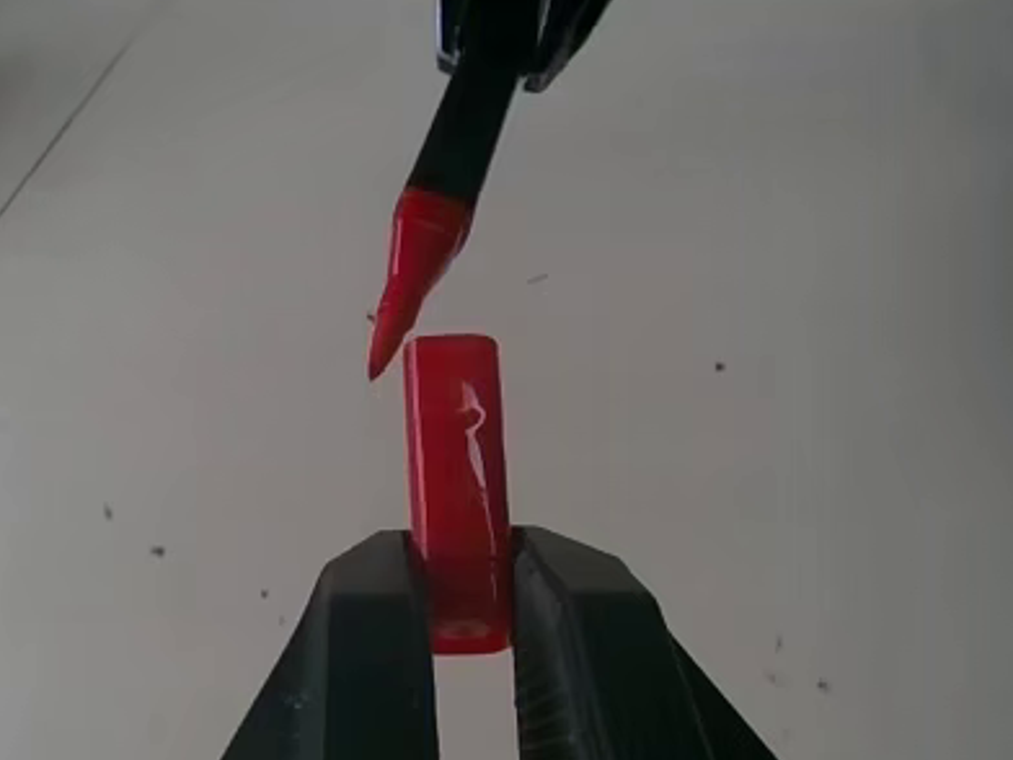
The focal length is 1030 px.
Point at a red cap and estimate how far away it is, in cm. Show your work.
Position in the image: (450, 370)
Endpoints: (449, 338), (467, 653)
Apparent span = √((467 − 449)² + (653 − 338)²) = 316 px
Physical span ≈ 3.3 cm
Distance from the camera = focal length × physical span / apparent span = 1030 × 3.3 / 316 = 10.8 cm
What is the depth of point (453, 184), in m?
0.140
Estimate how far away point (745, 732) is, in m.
0.070
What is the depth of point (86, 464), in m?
0.247
